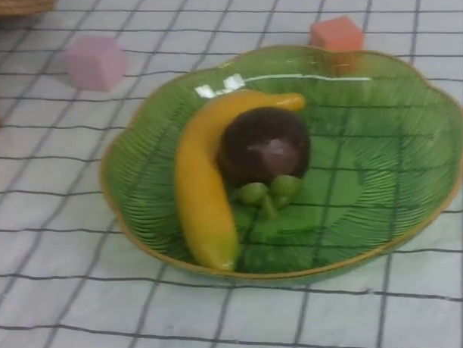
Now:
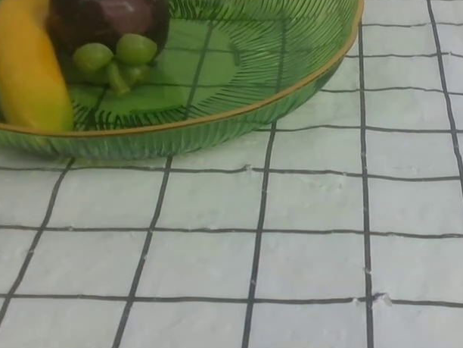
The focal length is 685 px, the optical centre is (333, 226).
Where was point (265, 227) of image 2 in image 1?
out of view
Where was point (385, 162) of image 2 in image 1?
out of view
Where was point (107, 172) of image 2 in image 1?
[260, 290]
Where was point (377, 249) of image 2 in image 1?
out of view
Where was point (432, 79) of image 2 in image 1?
out of view
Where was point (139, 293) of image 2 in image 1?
out of view
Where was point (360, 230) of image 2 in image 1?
out of view
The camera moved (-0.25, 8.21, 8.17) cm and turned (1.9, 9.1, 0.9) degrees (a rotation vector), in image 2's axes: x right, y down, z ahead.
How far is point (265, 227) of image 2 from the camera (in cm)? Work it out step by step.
Match in image 1: out of view, so can't triangulate
Depth: about 30.8 cm
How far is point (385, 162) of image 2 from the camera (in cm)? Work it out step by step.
Match in image 1: out of view, so can't triangulate
Depth: about 34.1 cm
